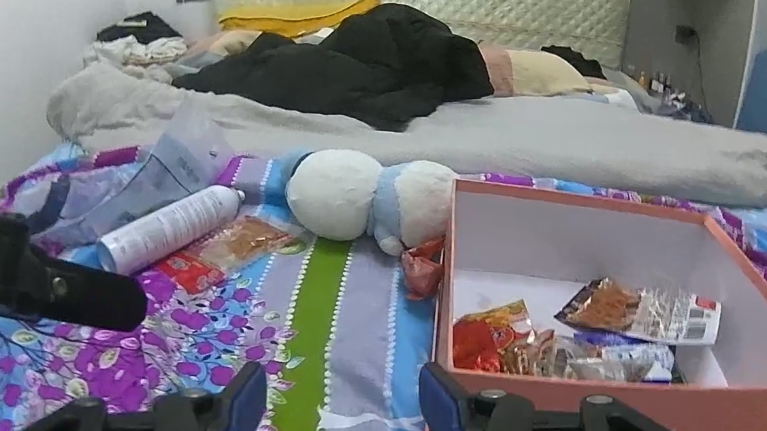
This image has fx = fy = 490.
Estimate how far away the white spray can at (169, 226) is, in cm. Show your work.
Actual span ≈ 5.9 cm
Edges: (161, 207), (180, 249)
Apparent span = √((180 − 161)² + (249 − 207)²) = 46 px
Distance = focal length × actual span / apparent span = 490 × 5.9 / 46 = 62.8 cm
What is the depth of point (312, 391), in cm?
41.1
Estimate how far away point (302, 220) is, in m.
0.61
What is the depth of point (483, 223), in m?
0.54
